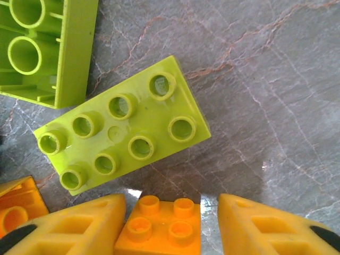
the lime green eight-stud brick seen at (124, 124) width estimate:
1.2 inches
